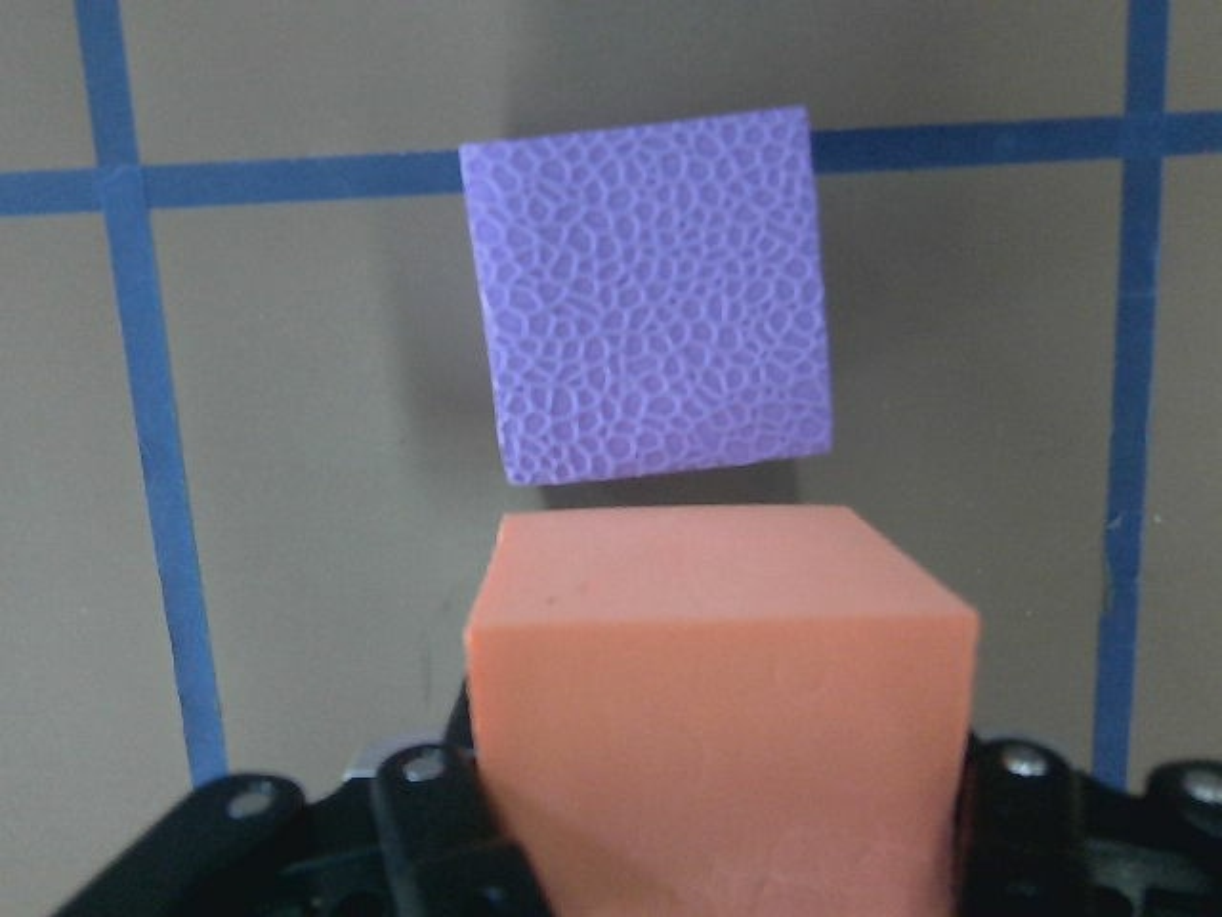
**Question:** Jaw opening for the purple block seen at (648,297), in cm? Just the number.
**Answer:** 6

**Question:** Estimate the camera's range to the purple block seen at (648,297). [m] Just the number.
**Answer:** 0.15

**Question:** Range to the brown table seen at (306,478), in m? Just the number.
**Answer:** 0.22

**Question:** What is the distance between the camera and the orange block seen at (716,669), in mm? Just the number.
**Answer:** 112

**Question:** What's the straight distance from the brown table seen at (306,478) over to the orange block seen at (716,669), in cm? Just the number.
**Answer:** 14

